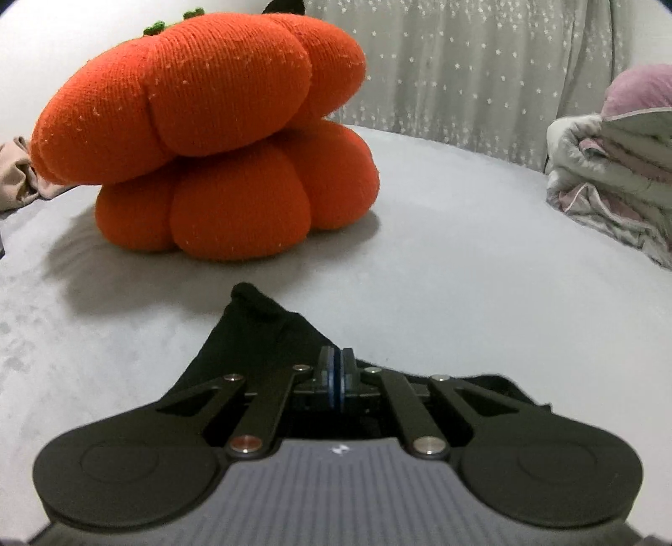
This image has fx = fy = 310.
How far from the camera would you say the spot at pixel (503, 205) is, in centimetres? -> approximately 50.8cm
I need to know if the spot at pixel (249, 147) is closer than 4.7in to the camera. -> no
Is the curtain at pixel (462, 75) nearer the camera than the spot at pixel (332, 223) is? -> no
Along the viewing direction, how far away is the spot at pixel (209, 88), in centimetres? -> approximately 17.4cm
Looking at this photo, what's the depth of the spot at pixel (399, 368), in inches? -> approximately 7.7in
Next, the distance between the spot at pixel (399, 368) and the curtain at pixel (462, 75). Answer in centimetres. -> approximately 207.3cm
